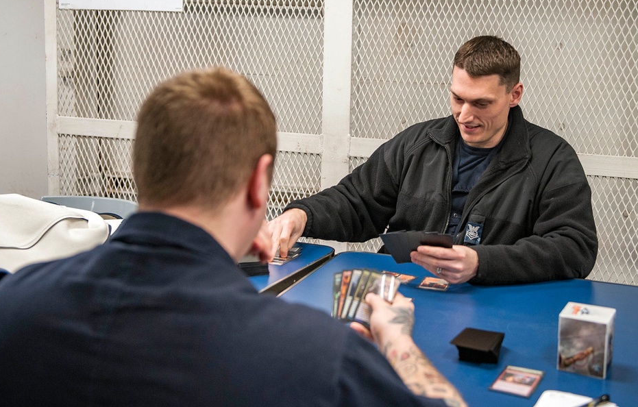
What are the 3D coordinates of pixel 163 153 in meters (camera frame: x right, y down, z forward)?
(-0.23, -0.07, 0.98)

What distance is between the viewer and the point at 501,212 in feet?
8.11

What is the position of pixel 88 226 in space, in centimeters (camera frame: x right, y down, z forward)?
(-73, 7, 211)

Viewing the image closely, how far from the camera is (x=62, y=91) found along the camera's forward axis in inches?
154

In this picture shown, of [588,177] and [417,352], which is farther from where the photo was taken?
[588,177]

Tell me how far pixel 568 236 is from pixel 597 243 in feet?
0.42

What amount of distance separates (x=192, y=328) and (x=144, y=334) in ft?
0.21

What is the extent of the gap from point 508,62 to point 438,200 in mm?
587

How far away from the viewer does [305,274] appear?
2.30m

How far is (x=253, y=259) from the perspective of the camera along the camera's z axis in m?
2.22

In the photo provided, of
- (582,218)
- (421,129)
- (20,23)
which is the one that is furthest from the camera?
(20,23)

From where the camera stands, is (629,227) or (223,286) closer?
(223,286)

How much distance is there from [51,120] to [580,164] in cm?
294

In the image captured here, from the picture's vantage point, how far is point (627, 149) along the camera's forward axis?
3101 mm

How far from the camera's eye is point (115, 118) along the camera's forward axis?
3902 mm

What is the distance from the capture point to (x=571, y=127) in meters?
3.13

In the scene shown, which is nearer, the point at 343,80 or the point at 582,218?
the point at 582,218

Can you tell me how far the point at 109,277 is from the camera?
0.90 m

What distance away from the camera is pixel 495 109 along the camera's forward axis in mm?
2538

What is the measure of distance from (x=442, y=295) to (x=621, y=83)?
1670mm

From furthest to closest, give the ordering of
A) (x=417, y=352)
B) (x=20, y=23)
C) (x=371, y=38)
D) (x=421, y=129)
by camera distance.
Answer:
(x=20, y=23) → (x=371, y=38) → (x=421, y=129) → (x=417, y=352)

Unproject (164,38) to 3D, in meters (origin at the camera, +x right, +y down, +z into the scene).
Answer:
(-0.86, -0.92, 3.72)

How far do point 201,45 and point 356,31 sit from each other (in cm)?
89
